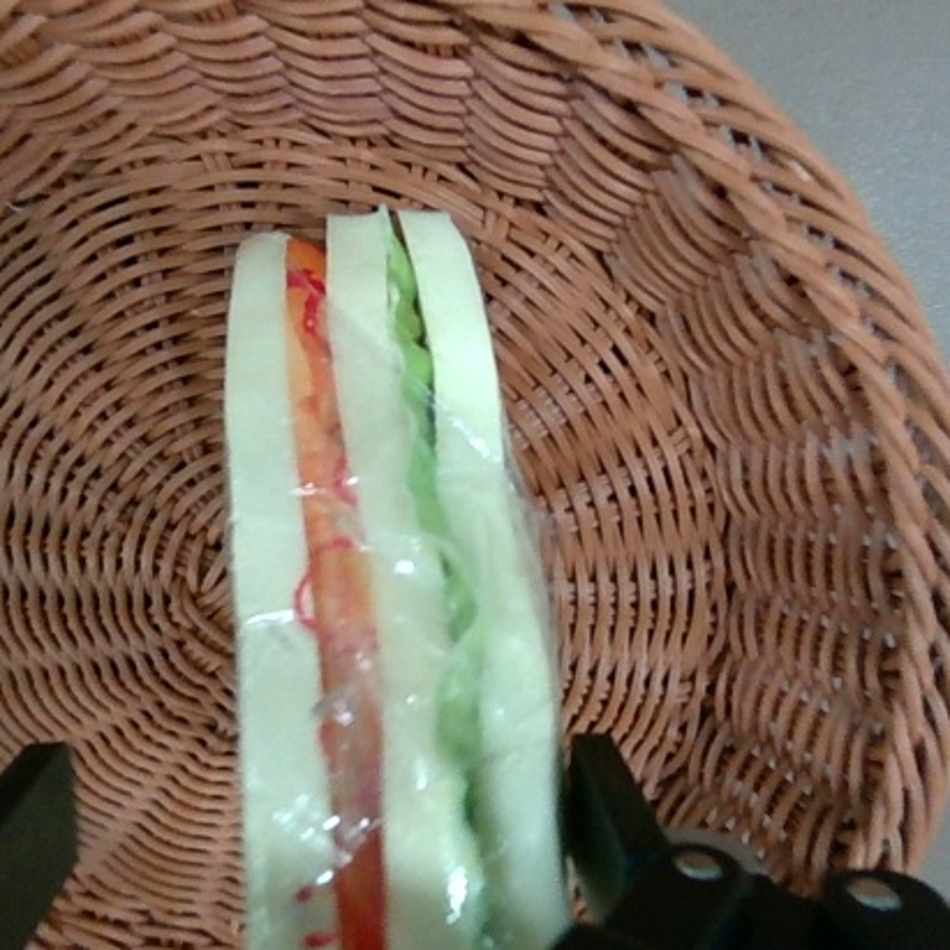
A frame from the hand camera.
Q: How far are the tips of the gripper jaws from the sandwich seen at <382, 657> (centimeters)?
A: 3.7 cm
